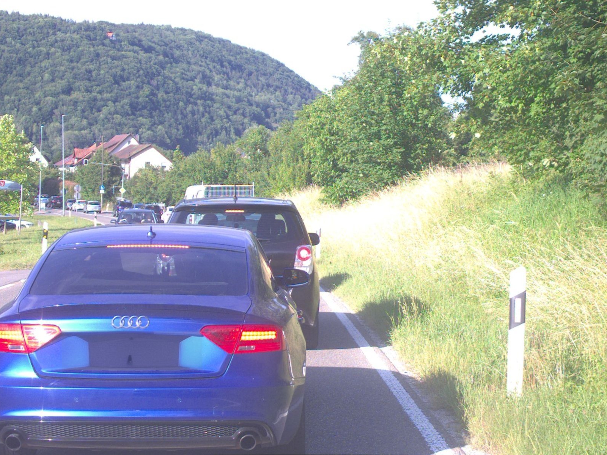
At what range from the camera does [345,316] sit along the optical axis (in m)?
18.2

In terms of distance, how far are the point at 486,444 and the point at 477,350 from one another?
340 cm

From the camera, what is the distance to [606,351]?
10.4 metres

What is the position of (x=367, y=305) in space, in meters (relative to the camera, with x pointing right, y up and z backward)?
(0.96, -1.16, -19.43)

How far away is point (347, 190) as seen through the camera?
64935mm

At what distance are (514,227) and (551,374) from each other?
14538mm

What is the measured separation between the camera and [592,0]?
22821 millimetres

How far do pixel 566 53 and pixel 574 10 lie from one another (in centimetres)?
80

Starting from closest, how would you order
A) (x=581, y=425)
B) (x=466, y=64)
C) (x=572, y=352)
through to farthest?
(x=581, y=425)
(x=572, y=352)
(x=466, y=64)

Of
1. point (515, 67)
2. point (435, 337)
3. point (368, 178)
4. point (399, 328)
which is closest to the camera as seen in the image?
point (435, 337)

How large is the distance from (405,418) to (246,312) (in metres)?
2.97

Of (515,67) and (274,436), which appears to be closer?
(274,436)

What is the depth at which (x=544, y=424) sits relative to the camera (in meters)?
8.31

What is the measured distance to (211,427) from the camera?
6.45 metres

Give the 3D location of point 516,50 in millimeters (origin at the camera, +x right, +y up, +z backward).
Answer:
(3914, 3234, -23871)

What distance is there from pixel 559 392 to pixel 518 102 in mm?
17214

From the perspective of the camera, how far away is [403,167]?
5757 centimetres

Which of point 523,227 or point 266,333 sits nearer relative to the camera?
point 266,333

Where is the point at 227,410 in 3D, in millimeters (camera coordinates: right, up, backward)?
(-380, -915, -6526)

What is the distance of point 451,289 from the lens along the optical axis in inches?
767

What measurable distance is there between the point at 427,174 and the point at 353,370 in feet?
150

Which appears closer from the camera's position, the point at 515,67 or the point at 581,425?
the point at 581,425

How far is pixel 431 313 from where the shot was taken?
616 inches
